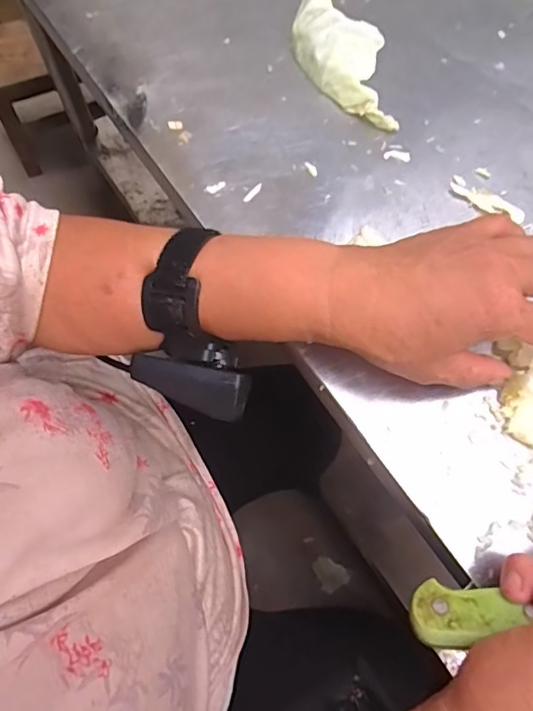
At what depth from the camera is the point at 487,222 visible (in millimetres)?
296

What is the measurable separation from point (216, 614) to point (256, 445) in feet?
1.029

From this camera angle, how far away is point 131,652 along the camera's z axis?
0.264 meters

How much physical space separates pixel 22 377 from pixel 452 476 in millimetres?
267

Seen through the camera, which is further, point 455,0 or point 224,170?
point 455,0

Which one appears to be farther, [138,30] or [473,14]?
[473,14]

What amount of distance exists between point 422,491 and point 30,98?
4.081ft

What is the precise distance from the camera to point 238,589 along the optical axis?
16.98 inches

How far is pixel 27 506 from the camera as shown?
0.727 feet

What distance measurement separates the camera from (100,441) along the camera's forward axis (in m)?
0.298

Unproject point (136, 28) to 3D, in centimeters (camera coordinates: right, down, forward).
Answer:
(-10.8, -27.2, 42.3)

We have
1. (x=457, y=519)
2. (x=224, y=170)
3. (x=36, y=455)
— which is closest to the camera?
(x=36, y=455)

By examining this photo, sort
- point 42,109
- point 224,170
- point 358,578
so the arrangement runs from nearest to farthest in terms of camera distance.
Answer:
point 224,170
point 358,578
point 42,109

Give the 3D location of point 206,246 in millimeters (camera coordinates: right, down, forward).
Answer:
(-33, -60, 282)

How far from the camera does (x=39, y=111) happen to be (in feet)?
3.939

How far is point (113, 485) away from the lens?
28.3 cm

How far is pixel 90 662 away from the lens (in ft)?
0.781

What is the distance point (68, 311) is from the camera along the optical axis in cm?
29.0

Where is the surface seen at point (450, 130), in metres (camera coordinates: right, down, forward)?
(0.144, -0.177, 0.406)

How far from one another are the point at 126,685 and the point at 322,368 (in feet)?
0.652

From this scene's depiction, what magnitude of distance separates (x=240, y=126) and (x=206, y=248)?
161 millimetres

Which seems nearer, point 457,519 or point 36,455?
point 36,455

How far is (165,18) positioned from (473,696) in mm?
517
